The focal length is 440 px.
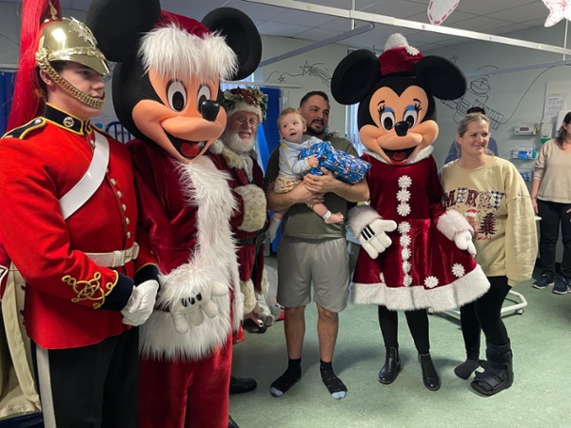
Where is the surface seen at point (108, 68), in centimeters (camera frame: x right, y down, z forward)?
(-49, -40, 120)

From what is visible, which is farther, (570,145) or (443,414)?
(570,145)

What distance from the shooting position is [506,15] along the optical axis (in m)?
4.27

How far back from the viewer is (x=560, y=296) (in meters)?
3.75

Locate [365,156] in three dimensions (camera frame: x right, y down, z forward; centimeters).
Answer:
(40, -29, 219)

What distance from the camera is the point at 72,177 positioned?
113cm

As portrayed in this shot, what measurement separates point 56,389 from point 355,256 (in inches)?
128

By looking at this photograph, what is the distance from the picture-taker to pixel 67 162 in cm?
112

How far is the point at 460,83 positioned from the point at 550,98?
329 cm

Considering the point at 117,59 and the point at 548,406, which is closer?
the point at 117,59

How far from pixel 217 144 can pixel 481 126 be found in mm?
1312

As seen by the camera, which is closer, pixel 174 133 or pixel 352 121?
pixel 174 133

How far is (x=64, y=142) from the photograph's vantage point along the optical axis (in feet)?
3.71

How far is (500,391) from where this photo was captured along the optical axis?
2266mm

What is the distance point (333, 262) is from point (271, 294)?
156 cm

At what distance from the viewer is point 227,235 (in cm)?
153

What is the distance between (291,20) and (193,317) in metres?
3.93

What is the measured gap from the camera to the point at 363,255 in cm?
223

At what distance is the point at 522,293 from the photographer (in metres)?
3.83

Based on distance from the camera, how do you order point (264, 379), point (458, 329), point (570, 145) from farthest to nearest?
point (570, 145) > point (458, 329) > point (264, 379)

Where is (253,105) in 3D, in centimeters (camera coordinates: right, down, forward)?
(-14, -47, 188)

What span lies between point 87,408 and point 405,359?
1.94 meters

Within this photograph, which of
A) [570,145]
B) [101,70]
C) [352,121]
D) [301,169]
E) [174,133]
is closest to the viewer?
[101,70]
